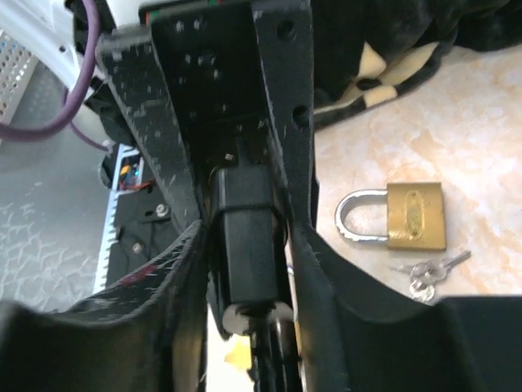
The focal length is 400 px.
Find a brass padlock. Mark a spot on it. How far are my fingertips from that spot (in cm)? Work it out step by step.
Where the fingertips would meet: pixel (254, 229), depth ~ 14.9 cm
Brass padlock: pixel (411, 199), depth ~ 37.5 cm
Forward = object depth - fingertip depth = 37.5 - 14.9 = 22.6 cm
Right of the fingertips ~ 14.3 cm
Down from the fingertips ~ 0.2 cm
Distance = sqrt(forward**2 + right**2 + down**2) = sqrt(22.6**2 + 14.3**2 + 0.2**2) = 26.7 cm
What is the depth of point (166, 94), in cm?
14.7
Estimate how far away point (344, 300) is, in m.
0.076
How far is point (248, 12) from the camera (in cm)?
14.7
